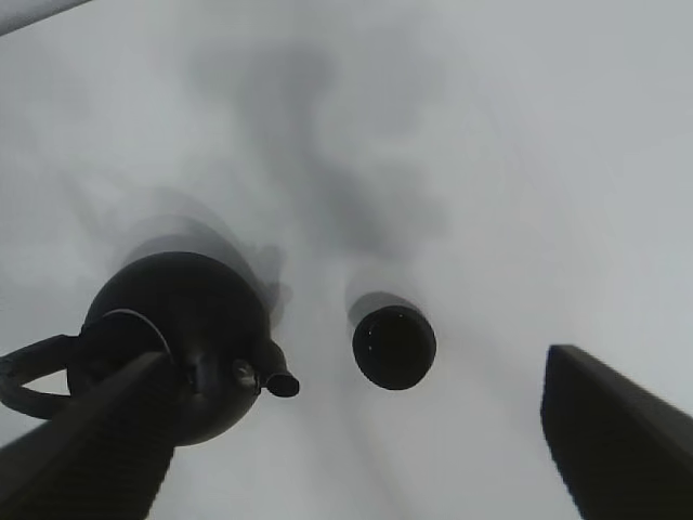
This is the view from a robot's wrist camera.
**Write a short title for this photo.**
Black teapot and cup

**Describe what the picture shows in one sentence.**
A glossy black teapot with a handle and spout sits to the left of a small black cup on a pale surface, with dark, blurry gripper fingers at the lower corners.

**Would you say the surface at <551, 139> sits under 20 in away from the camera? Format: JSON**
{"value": true}

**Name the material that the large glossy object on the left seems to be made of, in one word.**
ceramic

